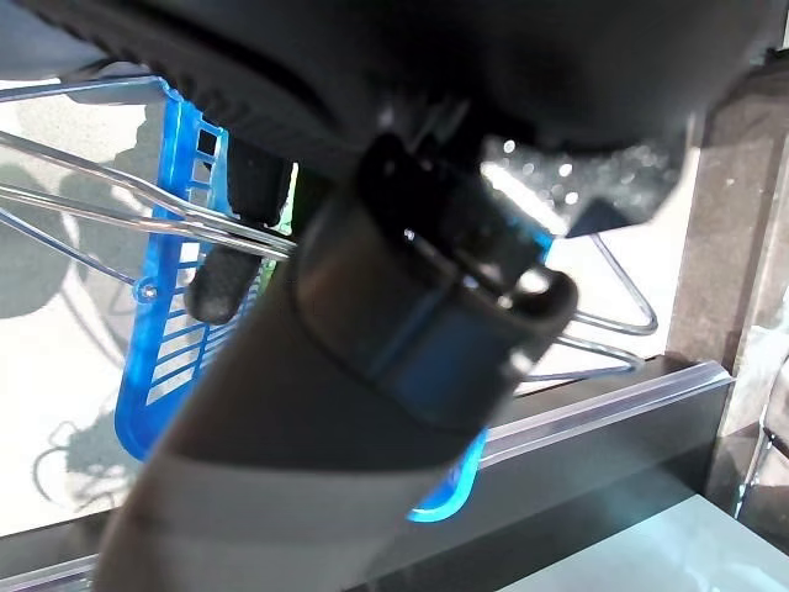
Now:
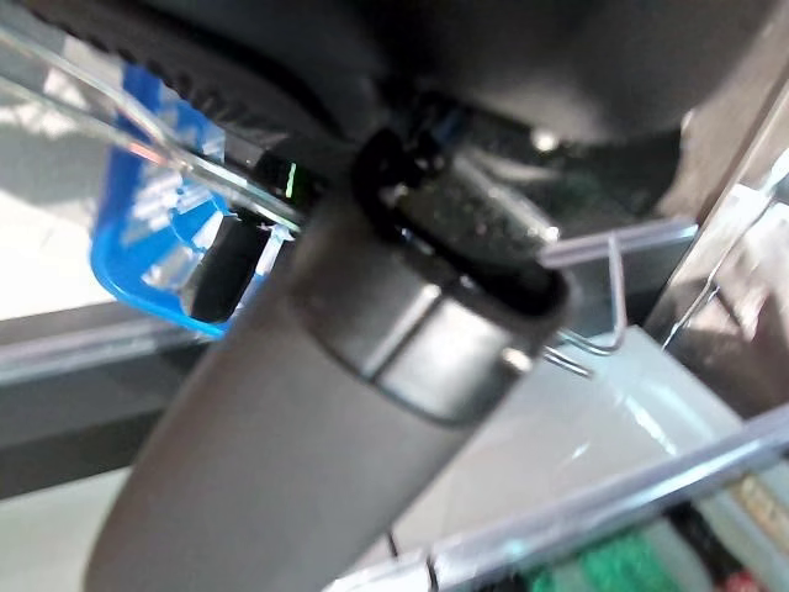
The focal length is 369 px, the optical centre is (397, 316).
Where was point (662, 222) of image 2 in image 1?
[691, 370]
